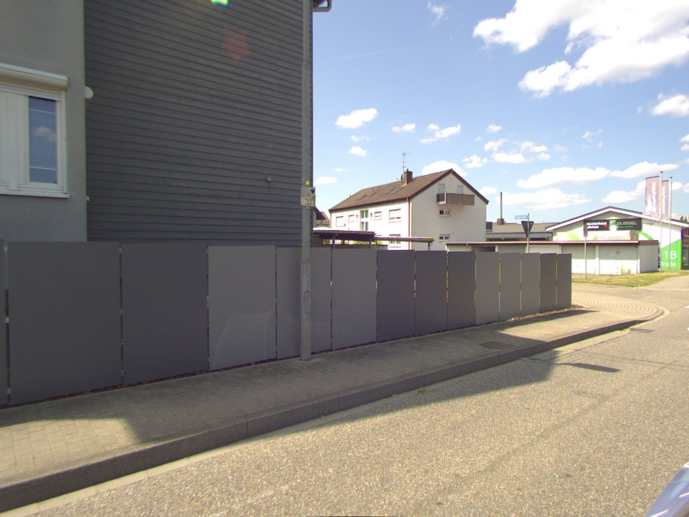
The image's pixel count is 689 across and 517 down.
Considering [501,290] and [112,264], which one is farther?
[501,290]

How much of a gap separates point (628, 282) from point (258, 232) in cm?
2090

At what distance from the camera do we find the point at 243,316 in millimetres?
5254

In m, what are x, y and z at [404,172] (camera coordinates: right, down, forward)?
(7.42, -10.30, 52.73)

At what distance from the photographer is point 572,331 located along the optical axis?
7913 mm

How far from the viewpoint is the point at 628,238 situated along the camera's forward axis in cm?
3579

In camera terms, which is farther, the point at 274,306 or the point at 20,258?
the point at 274,306

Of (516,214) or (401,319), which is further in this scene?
(516,214)

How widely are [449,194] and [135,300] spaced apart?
145 ft

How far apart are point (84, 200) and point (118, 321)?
10.8ft

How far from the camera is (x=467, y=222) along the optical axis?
4930cm

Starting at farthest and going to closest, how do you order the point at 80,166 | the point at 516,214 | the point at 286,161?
1. the point at 516,214
2. the point at 286,161
3. the point at 80,166

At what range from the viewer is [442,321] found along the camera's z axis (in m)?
7.72

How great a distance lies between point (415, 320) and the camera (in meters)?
7.26

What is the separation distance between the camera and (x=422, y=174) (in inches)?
2074

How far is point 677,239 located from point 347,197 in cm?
4073

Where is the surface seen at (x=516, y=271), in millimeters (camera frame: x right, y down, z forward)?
(3813, 269, 9364)

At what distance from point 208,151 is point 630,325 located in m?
9.76

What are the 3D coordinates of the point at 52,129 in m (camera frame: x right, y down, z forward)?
(-3.84, -1.64, 5.70)

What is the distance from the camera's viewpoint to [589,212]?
149 ft

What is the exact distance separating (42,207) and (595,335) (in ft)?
30.9

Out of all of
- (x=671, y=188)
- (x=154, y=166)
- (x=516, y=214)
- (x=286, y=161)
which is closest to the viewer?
(x=154, y=166)

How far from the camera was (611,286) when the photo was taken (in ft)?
66.8
